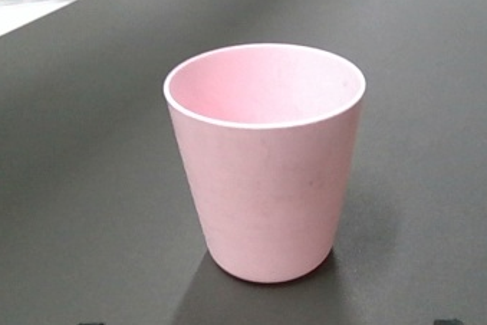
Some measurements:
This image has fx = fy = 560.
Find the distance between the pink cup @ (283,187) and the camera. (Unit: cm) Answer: 20.0cm.
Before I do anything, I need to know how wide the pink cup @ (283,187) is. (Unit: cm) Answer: I'd put it at 6.2cm.
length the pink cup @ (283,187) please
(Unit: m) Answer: Best guess, 0.102m.
